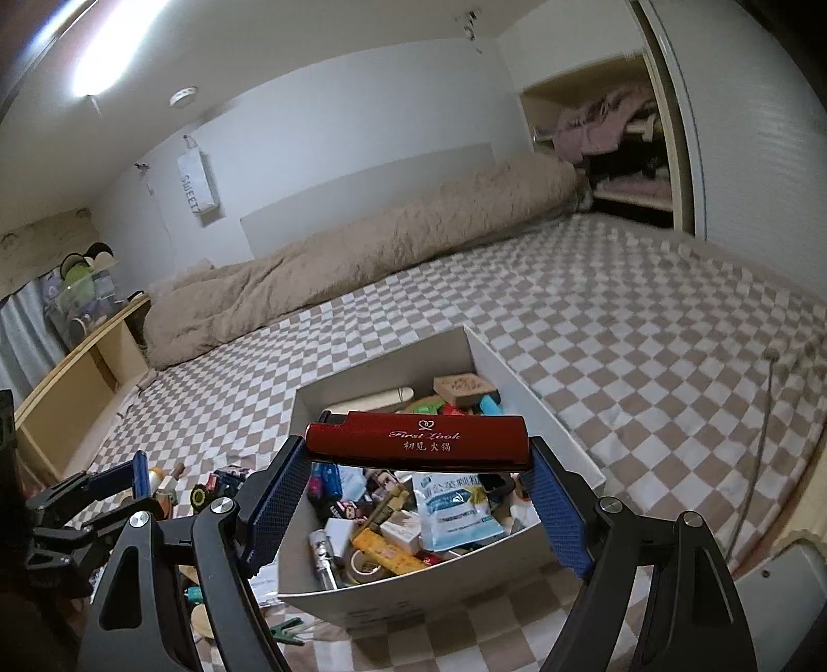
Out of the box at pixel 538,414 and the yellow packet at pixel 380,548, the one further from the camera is the box.
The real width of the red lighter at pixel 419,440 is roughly 0.021 m.
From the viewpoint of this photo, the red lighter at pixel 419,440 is 0.108 m away.
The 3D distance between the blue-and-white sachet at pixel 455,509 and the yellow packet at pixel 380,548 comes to 0.075 m.
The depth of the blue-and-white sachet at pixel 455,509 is 0.248 m.
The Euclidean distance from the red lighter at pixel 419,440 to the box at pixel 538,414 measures 0.211 m.
